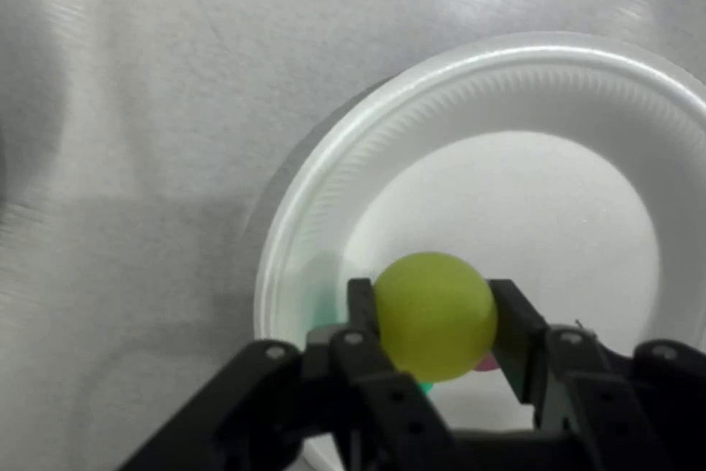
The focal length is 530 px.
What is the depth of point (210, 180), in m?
0.23
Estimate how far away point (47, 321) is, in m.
0.24
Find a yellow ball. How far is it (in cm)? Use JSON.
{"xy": [434, 300], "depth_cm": 15.3}
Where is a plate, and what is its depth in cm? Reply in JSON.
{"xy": [544, 157], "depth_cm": 23.1}
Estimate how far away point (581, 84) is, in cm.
20.7
